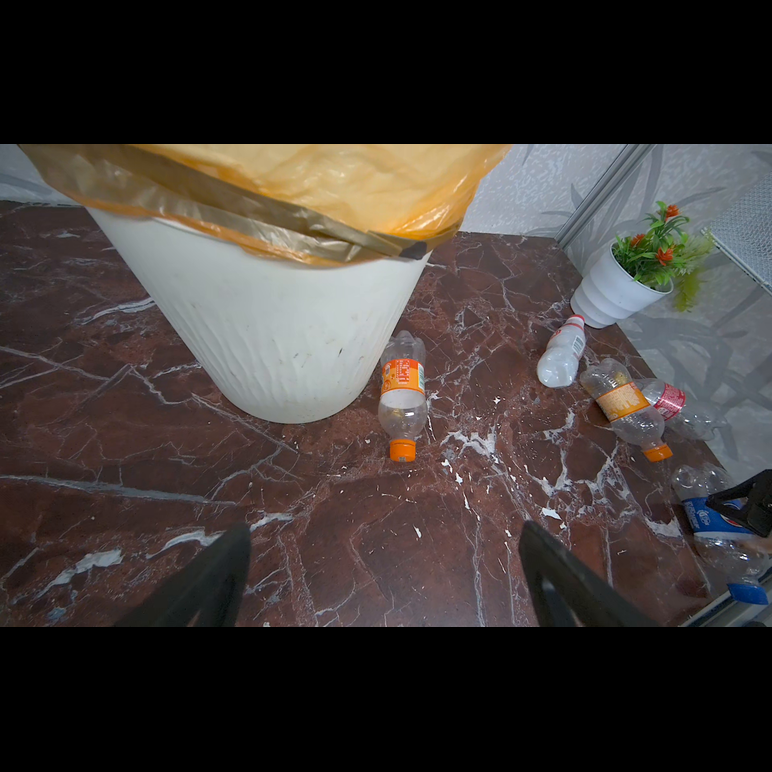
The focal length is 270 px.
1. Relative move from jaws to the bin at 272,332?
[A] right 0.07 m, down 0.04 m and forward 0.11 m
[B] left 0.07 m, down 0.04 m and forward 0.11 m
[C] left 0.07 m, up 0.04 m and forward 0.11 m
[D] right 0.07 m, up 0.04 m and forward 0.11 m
[C]
